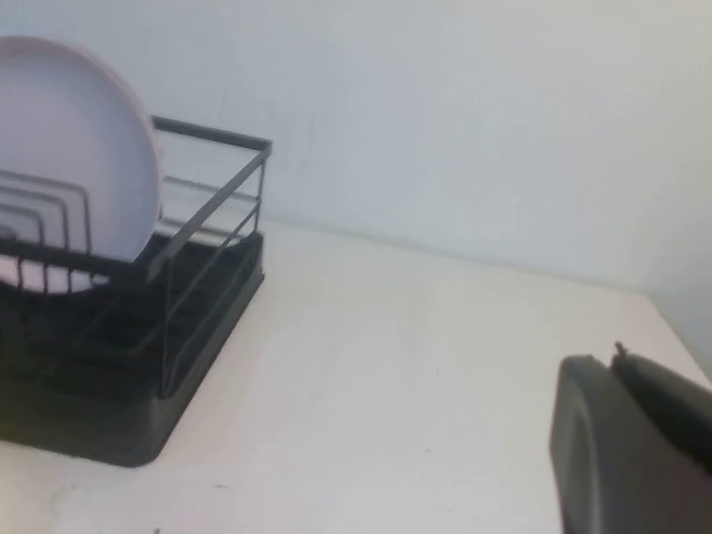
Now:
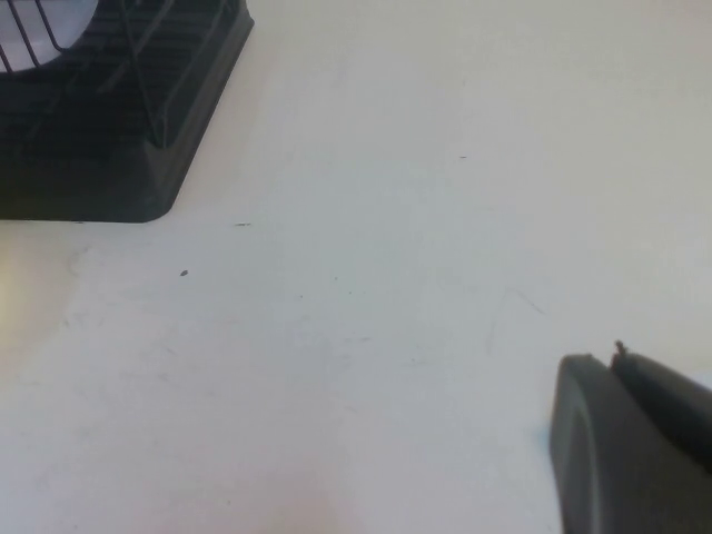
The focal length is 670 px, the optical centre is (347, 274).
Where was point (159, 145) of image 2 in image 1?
[163, 396]
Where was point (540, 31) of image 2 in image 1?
[510, 333]
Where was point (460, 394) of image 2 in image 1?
out of view
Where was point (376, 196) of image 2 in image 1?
[348, 476]
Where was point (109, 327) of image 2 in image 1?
out of view
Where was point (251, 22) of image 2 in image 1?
[262, 277]
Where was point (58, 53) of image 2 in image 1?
[91, 286]
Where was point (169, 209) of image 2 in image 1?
[157, 456]
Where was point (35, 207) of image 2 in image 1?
[34, 434]
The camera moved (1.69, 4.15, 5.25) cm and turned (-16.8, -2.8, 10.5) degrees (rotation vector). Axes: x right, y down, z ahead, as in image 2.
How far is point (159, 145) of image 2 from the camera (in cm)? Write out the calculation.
In image 1: (163, 396)
Lens distortion: small
Without the rotation = (163, 396) rotated by (16.8, 2.8, -10.5) degrees = (207, 226)
Disparity in y = 226 − 145 = 81 px
Pixels from centre = 226 − 274 = -48 px
Depth = (focal length × move down − pixels from centre × move ahead) / disparity = (670 × 4.15 − (-48) × 5.25) / 81 = (2780.5 − (-252)) / 81 = 3032.5 / 81 = 37.4 cm
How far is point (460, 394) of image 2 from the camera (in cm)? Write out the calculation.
In image 1: out of view, so can't triangulate
Estimated depth ≈ 27.7 cm
